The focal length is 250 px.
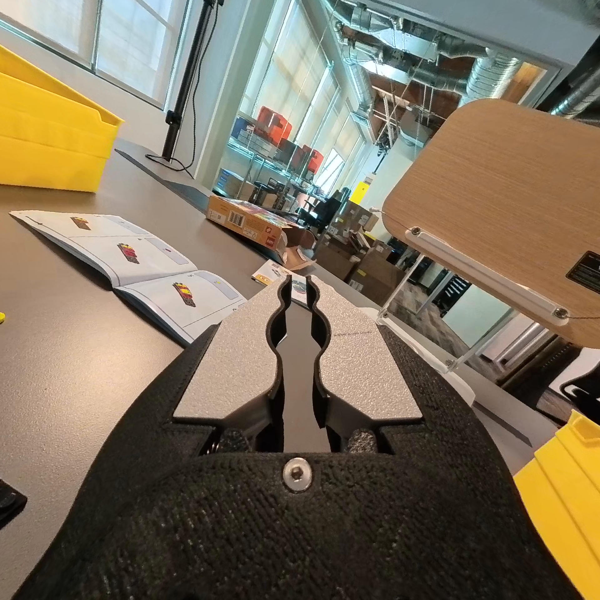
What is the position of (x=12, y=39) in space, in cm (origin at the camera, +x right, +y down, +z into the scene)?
(-202.0, -182.9, 176.5)

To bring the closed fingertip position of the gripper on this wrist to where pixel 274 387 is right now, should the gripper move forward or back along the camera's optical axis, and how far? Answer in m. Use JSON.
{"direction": "back", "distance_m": 0.081}

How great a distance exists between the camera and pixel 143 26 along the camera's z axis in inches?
92.56

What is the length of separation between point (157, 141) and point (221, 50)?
3.867ft

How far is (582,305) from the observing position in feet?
0.96

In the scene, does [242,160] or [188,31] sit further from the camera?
[242,160]

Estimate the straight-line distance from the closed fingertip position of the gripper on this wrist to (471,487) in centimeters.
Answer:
12.0

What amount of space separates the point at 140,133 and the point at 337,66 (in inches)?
156.97

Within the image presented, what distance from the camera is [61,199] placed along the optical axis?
292 mm

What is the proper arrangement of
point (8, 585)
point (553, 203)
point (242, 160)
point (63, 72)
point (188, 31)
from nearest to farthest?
point (8, 585)
point (553, 203)
point (63, 72)
point (188, 31)
point (242, 160)

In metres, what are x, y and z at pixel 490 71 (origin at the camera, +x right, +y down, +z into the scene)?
(2.132, -2.555, 2.818)

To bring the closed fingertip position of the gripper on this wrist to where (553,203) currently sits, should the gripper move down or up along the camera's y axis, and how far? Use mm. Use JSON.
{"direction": "up", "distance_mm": 109}

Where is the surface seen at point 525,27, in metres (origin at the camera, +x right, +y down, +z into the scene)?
(1.669, -2.019, 1.864)

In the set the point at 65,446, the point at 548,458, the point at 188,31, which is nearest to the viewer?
the point at 65,446

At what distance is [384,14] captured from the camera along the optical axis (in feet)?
8.71

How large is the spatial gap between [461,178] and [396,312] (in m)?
3.25

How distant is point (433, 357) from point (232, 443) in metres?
0.46

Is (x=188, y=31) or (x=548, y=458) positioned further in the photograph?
(x=188, y=31)

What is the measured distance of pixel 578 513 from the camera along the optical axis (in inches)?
6.72

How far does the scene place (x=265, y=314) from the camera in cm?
10.1

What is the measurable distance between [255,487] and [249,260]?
15.30 inches

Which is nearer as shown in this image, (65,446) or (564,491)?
(65,446)

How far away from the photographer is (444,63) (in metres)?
3.28

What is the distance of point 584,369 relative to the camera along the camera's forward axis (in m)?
2.23

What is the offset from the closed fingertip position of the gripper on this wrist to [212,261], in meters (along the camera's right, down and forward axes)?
(-0.121, -0.041, 0.198)

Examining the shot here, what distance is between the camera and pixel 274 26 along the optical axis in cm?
333.9

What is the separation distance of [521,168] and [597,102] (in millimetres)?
3551
